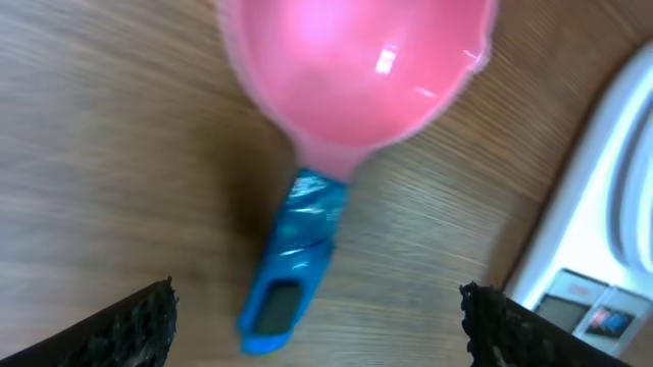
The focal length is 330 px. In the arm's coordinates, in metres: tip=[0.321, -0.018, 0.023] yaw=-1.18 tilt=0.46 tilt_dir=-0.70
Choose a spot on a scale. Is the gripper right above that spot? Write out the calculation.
Scale: at (582, 281)
Spot straight below the gripper: (304, 273)
Error right in the image ≈ 0.172 m
Error up in the image ≈ -0.044 m
Image right, in the arm's axes = (cos(yaw), sin(yaw)) = (cos(-1.18), sin(-1.18)) = (0.381, -0.925)
Image up, in the arm's axes = (-sin(yaw), cos(yaw)) = (0.925, 0.381)
Move = error right · image right + error up · image up = 0.172 · (0.381, -0.925) + (-0.044) · (0.925, 0.381) = (0.025, -0.176) m
Target = tip + move = (0.321, -0.018) + (0.025, -0.176) = (0.346, -0.194) m
Length of the move = √(0.025² + (-0.176)²) = 0.178 m
Lined up (within 0.02 m)? 0.178 ≥ 0.02, so no
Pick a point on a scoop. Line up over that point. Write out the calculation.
Scoop: at (354, 67)
Spot straight below the gripper: (304, 273)
Error right in the image ≈ 0.024 m
Error up in the image ≈ 0.068 m
Image right, in the arm's axes = (cos(yaw), sin(yaw)) = (cos(-1.18), sin(-1.18)) = (0.381, -0.925)
Image up, in the arm's axes = (-sin(yaw), cos(yaw)) = (0.925, 0.381)
Move = error right · image right + error up · image up = 0.024 · (0.381, -0.925) + 0.068 · (0.925, 0.381) = (0.072, 0.004) m
Target = tip + move = (0.321, -0.018) + (0.072, 0.004) = (0.393, -0.014) m
Length of the move = √(0.072² + 0.004²) = 0.072 m
Lined up before the move (within 0.02 m)? 0.072 ≥ 0.02, so no
